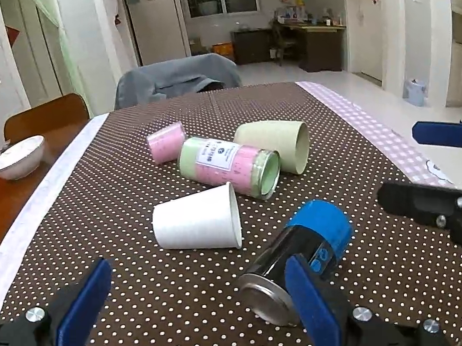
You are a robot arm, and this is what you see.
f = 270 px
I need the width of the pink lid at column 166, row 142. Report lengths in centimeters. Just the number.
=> 6.2
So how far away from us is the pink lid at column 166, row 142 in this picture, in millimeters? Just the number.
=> 445
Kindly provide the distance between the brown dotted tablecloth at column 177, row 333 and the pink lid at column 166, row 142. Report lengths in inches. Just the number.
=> 12.2
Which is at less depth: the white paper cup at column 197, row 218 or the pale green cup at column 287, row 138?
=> white paper cup
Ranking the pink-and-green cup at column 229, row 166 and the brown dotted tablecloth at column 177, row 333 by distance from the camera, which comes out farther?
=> pink-and-green cup
